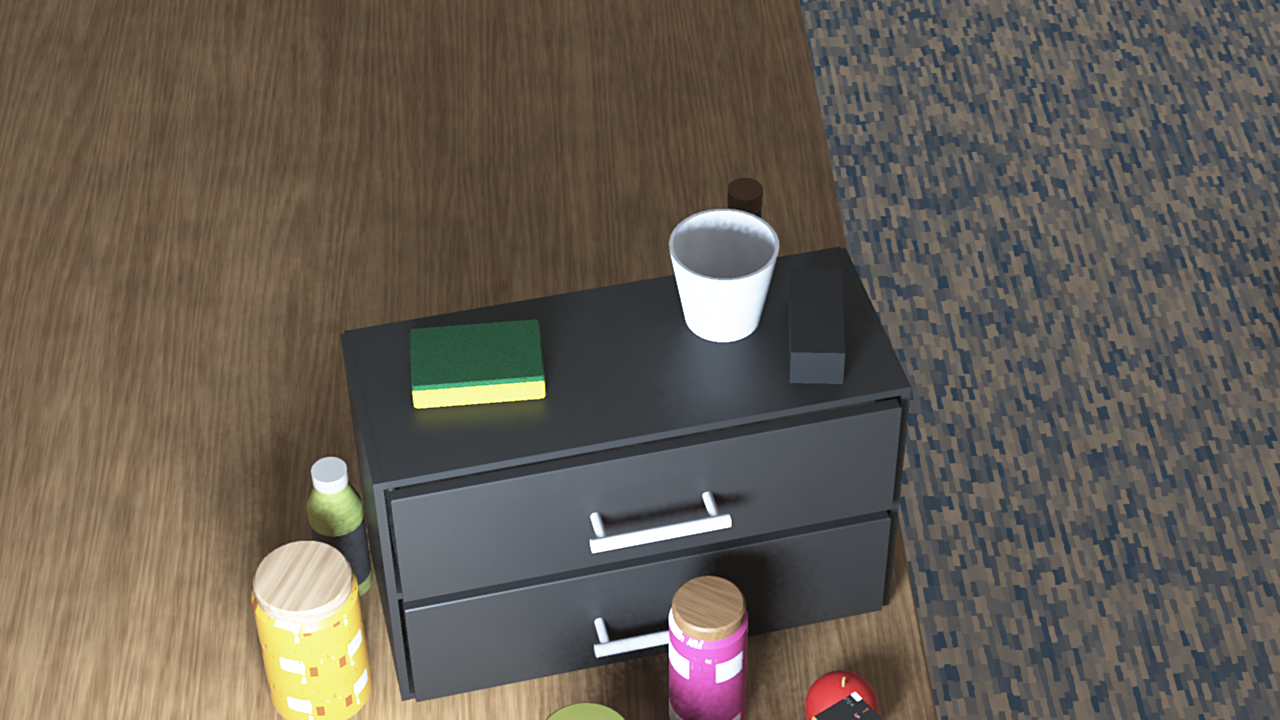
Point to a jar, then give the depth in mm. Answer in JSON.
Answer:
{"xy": [311, 632], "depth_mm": 1812}

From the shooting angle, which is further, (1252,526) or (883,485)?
(1252,526)

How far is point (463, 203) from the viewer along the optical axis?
7.847 ft

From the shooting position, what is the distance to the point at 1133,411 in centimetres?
340.7

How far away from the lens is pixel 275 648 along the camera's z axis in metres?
1.835

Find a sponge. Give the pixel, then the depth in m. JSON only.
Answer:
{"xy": [476, 363], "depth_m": 1.796}

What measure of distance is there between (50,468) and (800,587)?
0.717 metres

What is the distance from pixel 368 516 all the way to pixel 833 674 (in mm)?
415

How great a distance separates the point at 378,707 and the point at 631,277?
0.580 m

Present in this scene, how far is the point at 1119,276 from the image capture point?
3.625 metres

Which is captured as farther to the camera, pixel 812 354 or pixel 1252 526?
pixel 1252 526

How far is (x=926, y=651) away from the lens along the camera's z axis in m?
3.082

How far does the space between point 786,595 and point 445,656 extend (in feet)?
0.960

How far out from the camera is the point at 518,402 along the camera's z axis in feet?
5.905

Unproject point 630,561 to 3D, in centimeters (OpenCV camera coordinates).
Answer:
(-0.8, 16.5, 186.3)

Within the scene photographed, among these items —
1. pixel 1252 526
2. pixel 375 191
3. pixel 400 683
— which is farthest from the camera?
pixel 1252 526

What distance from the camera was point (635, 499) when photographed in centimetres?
180.2

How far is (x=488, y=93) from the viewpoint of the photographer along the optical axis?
2528 millimetres

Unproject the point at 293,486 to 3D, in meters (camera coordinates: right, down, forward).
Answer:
(-0.319, 0.117, 2.102)
